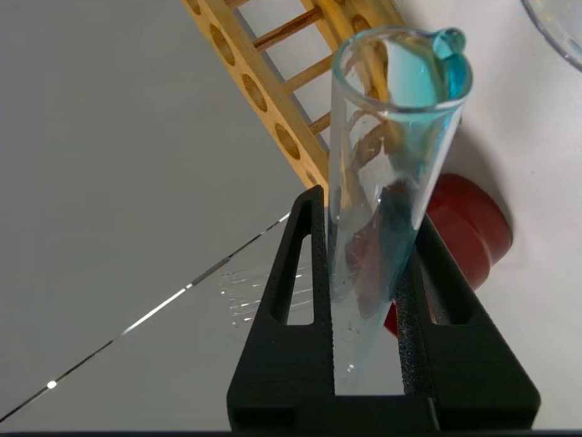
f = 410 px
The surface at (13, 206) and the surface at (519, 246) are 17 in apart.
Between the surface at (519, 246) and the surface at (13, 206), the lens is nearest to the surface at (519, 246).
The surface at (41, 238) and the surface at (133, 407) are 7 in apart.
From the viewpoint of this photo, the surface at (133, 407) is 16 in away.
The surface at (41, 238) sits 15 in from the camera.
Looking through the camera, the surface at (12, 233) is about 15 in away.
